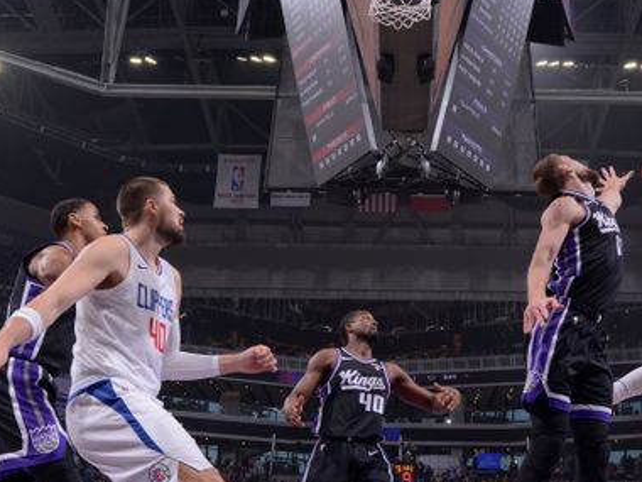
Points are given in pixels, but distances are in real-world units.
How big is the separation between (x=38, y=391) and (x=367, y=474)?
234 cm

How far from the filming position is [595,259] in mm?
4884

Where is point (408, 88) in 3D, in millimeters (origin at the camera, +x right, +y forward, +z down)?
(1206, 12666, -2089)

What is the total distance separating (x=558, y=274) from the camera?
4.97 metres

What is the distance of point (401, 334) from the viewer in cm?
4095

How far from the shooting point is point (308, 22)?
13.4 m

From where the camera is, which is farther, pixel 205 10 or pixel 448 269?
pixel 448 269

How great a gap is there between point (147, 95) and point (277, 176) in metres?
3.90

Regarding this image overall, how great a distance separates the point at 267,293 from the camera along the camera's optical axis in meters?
33.0

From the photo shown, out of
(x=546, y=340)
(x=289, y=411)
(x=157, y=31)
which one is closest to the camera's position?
(x=546, y=340)

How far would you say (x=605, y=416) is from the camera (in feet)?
15.6

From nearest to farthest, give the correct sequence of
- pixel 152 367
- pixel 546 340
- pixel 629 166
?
pixel 152 367
pixel 546 340
pixel 629 166

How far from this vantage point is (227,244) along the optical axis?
111 ft

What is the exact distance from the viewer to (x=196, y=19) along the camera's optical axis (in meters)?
26.6

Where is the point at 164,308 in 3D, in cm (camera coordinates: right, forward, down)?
(-66, 399, 29)

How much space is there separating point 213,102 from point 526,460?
2569cm

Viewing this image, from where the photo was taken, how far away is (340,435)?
247 inches

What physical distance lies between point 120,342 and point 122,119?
94.7 ft

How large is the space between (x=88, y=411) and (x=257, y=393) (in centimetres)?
3724

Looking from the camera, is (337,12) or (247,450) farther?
(247,450)

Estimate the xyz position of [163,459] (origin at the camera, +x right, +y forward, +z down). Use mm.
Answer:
(-586, 3479, 815)

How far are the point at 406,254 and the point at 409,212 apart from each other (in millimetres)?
1620
